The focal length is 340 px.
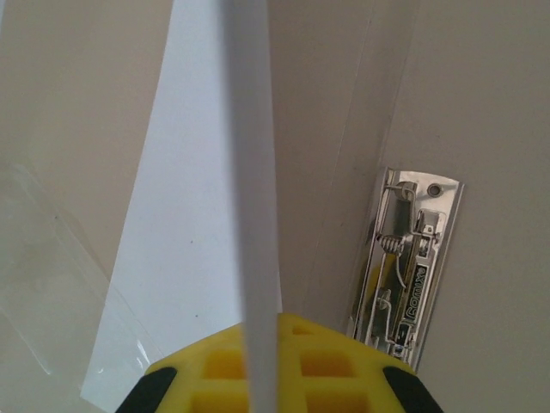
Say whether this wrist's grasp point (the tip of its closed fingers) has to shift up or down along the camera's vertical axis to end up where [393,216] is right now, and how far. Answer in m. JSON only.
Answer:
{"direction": "up", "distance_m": 0.029}

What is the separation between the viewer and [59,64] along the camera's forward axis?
0.683ft

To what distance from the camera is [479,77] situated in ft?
0.47

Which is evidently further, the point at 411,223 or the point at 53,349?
the point at 53,349

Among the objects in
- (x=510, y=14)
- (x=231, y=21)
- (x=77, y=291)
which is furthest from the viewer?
(x=77, y=291)

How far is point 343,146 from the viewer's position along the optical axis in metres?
0.16

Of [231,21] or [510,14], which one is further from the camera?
[231,21]

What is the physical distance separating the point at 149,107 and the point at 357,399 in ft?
0.59

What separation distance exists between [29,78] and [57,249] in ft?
0.37

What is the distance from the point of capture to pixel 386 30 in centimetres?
15.3

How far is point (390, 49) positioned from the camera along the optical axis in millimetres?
152

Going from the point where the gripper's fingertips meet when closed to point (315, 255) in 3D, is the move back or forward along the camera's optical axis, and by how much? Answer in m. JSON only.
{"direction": "forward", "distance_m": 0.068}

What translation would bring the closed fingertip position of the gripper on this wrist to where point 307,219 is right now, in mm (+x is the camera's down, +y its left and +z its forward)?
(-27, -14, 70)

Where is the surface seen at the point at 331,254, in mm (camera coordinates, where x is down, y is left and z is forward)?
(24, -25, 160)

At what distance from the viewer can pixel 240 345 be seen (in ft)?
0.23

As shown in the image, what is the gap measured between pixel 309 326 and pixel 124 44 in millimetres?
194

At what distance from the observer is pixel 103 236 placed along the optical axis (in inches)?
7.80

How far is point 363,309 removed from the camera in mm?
155

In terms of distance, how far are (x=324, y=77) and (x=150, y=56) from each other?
10.1 cm

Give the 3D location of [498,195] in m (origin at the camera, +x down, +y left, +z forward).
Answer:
(-0.003, -0.093, 0.140)

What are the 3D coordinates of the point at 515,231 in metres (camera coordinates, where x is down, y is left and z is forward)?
(0.011, -0.098, 0.138)

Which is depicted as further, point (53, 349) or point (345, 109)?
point (53, 349)

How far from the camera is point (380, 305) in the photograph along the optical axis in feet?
0.50

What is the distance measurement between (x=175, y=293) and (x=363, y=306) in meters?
0.10

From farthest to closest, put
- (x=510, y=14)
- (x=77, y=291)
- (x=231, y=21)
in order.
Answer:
(x=77, y=291) > (x=231, y=21) > (x=510, y=14)

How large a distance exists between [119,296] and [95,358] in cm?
4.2

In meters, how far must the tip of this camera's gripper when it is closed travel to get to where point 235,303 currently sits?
0.09
